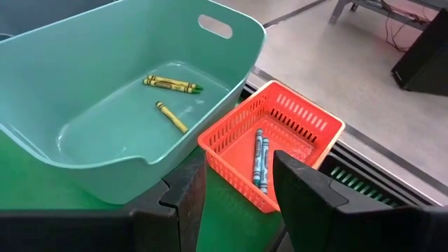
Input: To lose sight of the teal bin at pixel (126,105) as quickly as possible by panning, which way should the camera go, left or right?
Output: right
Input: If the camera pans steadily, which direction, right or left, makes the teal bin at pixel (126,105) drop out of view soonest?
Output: right
